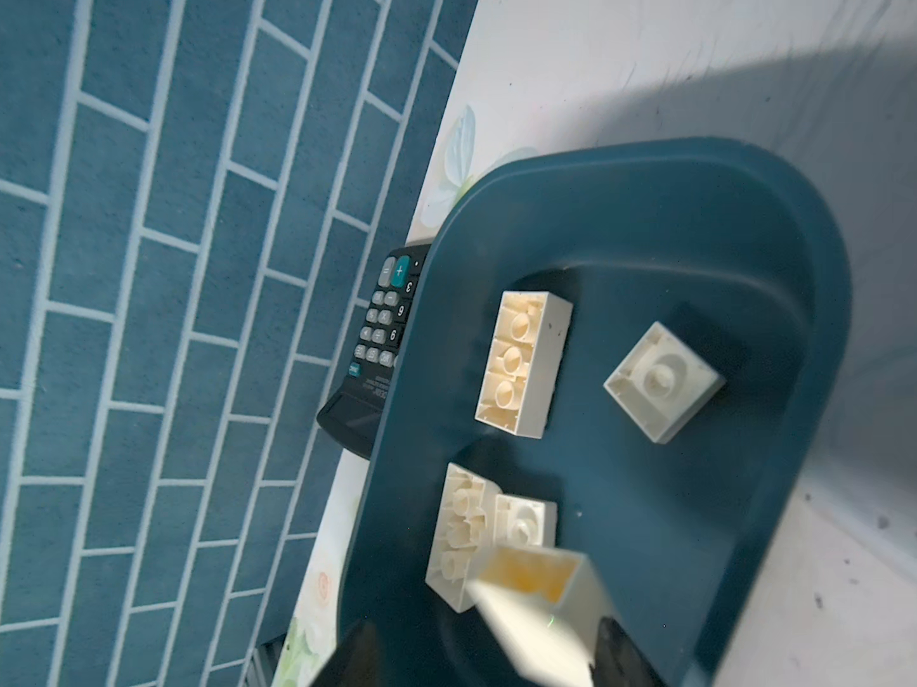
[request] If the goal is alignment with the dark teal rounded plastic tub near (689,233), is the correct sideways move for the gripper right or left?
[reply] right
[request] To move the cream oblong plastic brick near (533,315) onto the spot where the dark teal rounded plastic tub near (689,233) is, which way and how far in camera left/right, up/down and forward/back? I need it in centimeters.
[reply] right by 4.7, up by 1.8 and back by 5.4
